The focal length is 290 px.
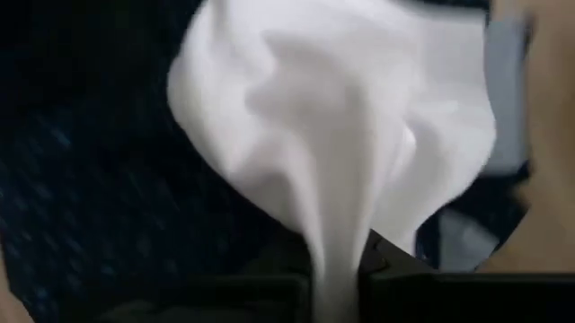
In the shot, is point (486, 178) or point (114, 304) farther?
point (486, 178)

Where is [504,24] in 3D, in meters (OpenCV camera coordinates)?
(0.137, -0.089, 0.187)

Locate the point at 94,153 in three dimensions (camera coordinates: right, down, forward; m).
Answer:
(-0.116, -0.005, 0.168)

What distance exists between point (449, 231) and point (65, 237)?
224 millimetres

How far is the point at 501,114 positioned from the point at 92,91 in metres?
0.251

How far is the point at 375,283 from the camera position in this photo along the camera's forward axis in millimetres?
54

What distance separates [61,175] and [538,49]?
304 millimetres

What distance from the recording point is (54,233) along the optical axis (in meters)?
0.164

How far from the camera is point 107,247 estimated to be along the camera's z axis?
165mm

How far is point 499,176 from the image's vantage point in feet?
0.587

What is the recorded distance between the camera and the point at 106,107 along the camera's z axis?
0.170 meters

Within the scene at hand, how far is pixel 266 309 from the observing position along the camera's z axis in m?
0.035

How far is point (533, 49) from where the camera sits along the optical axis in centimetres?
18.7

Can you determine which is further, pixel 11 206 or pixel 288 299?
pixel 11 206

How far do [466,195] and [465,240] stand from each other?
27 millimetres

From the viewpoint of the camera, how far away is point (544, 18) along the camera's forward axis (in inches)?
7.35
